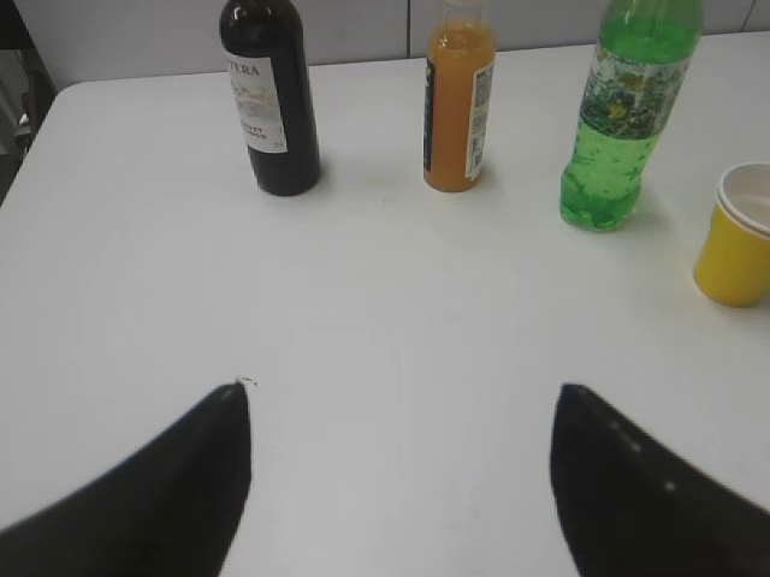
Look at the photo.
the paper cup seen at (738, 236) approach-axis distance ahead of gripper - 26 centimetres
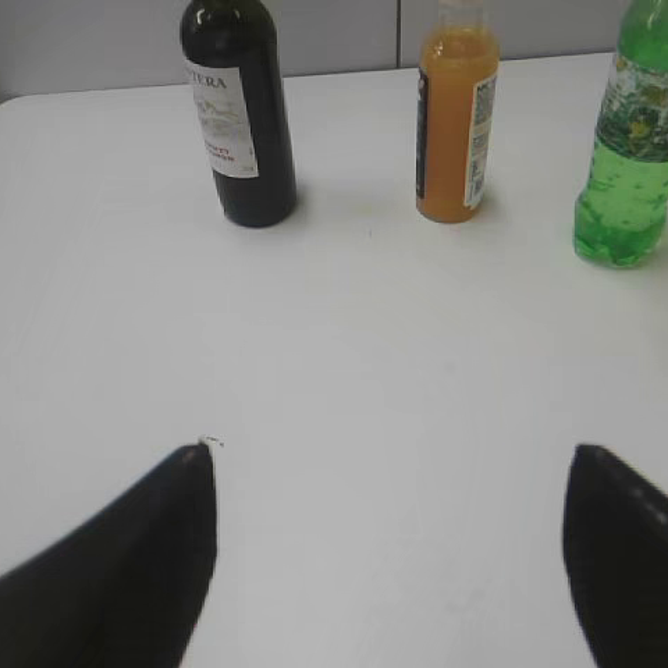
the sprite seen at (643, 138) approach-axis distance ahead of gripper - 29 centimetres
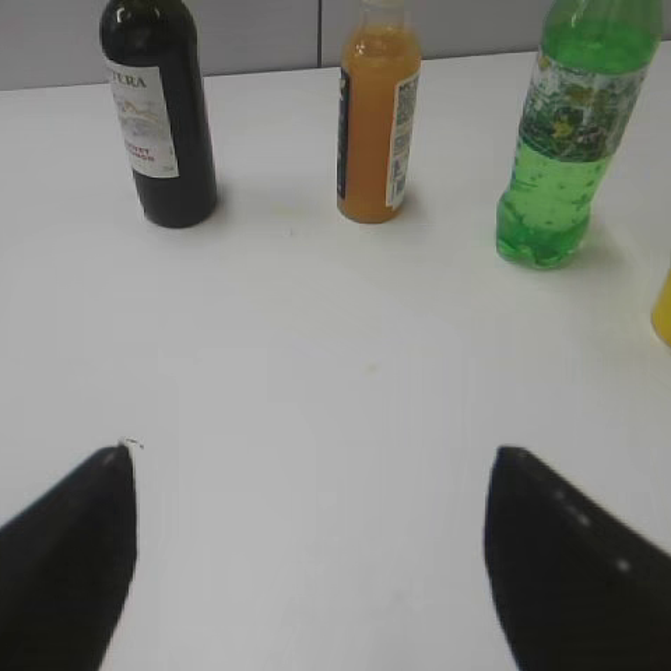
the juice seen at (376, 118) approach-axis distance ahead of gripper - 36 centimetres
